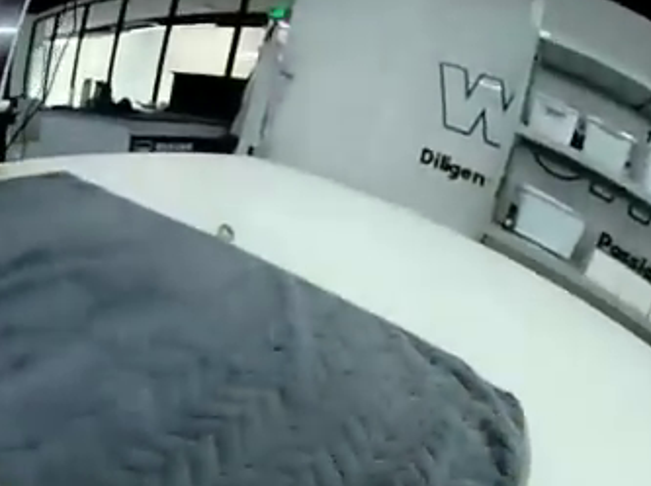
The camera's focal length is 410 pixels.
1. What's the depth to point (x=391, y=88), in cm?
272.2 cm.
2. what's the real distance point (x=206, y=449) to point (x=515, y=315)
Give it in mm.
505 mm.
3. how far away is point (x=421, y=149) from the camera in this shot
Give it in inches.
107.2 in.
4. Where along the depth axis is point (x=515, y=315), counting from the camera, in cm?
55.1 cm.
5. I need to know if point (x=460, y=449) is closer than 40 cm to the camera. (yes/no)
Yes.
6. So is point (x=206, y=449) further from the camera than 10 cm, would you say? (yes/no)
Yes.
